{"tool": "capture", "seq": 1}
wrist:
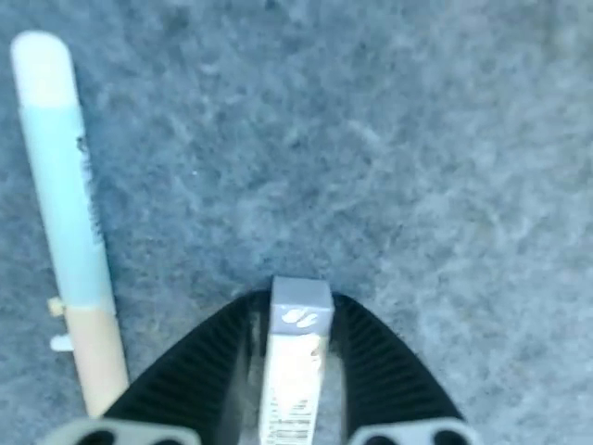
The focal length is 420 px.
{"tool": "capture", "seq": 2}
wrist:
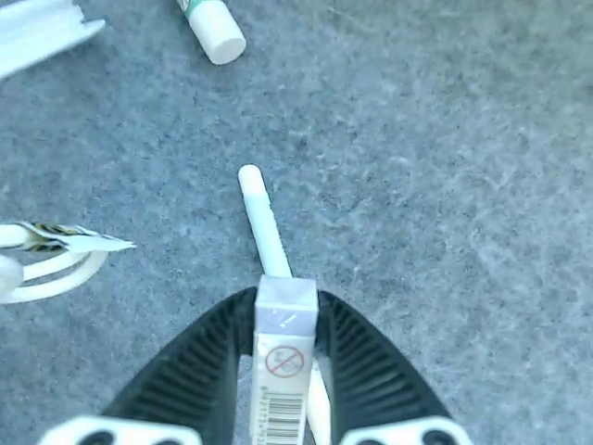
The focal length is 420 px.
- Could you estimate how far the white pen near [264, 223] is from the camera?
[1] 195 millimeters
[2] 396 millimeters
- 1
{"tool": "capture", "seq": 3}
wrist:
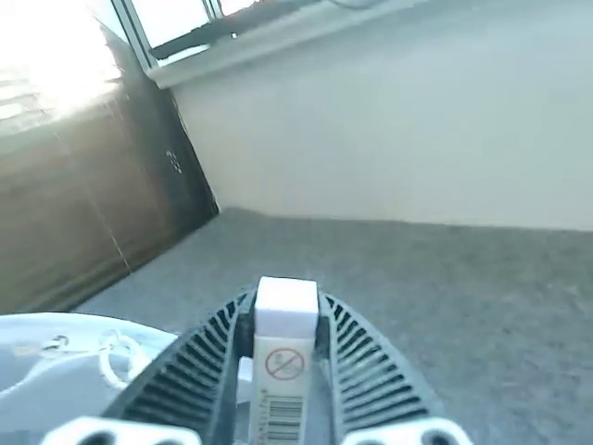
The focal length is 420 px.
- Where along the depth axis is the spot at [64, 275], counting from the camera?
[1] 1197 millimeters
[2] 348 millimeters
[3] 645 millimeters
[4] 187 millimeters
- 3
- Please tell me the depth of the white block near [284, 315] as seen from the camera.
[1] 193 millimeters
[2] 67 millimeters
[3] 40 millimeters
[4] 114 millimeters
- 4
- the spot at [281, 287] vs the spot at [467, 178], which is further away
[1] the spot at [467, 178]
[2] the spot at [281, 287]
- 1
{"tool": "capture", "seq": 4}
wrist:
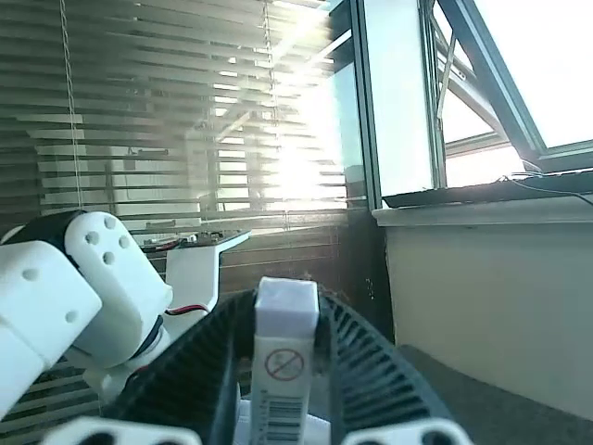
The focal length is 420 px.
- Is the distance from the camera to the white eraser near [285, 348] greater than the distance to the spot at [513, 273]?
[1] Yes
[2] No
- 2
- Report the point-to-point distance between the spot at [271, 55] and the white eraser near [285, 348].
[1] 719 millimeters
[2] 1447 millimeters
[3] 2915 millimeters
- 1
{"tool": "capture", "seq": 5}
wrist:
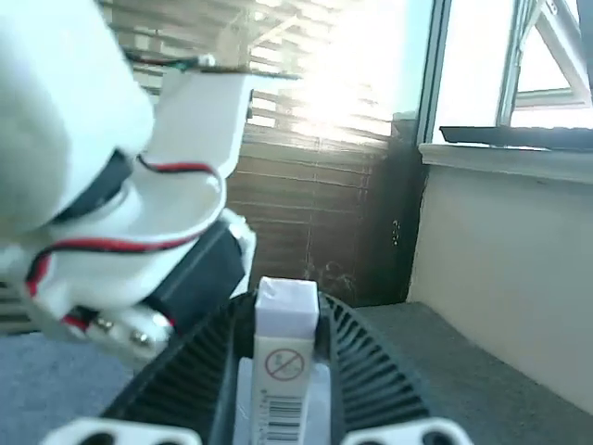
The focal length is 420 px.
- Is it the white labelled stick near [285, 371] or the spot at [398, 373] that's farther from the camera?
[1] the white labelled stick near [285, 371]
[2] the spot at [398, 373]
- 1
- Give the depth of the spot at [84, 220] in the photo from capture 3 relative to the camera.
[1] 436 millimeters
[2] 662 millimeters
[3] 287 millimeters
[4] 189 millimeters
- 2
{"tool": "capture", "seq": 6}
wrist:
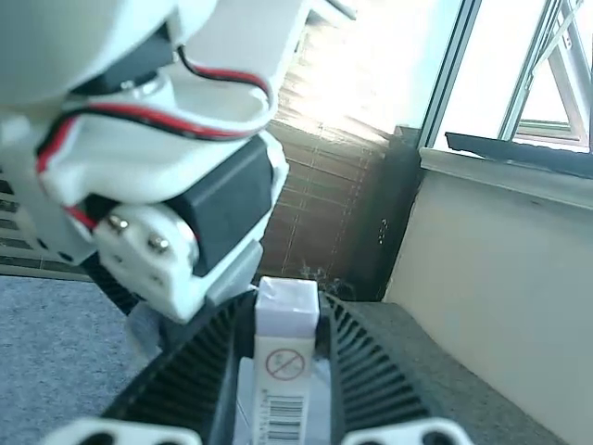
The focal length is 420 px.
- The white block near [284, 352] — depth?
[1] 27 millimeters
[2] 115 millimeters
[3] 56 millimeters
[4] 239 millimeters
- 2
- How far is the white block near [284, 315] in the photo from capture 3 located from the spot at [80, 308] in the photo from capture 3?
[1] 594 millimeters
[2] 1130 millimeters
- 1
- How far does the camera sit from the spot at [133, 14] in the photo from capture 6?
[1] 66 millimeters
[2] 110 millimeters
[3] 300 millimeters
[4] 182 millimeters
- 1
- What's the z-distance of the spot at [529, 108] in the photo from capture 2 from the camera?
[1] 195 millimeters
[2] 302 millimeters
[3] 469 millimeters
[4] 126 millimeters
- 1
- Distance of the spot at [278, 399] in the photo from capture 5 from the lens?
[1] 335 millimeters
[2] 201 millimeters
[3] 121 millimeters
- 3
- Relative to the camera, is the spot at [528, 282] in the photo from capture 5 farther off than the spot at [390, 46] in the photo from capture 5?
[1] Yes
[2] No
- 2
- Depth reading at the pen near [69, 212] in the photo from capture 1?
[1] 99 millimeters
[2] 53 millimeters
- 1
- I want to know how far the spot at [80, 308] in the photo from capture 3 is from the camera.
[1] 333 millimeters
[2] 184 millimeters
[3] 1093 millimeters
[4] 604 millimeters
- 4
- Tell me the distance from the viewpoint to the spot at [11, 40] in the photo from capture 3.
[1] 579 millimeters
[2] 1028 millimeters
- 1
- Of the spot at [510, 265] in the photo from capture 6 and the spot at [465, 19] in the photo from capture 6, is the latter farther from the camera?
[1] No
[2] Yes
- 2
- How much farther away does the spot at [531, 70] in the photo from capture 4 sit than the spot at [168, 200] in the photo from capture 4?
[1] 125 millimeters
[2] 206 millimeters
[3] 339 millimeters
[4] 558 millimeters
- 2
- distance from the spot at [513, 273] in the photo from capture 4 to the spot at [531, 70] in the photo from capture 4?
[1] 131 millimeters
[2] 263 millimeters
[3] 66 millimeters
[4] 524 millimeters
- 4
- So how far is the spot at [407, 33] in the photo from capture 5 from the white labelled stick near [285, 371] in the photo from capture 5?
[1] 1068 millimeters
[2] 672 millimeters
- 2
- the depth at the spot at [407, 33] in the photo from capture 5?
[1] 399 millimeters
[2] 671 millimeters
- 2
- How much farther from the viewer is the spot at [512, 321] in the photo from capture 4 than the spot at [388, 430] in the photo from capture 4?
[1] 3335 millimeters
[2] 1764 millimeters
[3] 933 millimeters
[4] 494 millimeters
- 4
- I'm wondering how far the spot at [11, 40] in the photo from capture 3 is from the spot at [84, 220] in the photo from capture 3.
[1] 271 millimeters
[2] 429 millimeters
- 1
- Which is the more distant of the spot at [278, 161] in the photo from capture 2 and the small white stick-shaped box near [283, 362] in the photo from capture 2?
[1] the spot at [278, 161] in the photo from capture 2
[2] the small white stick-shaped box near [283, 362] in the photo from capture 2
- 1
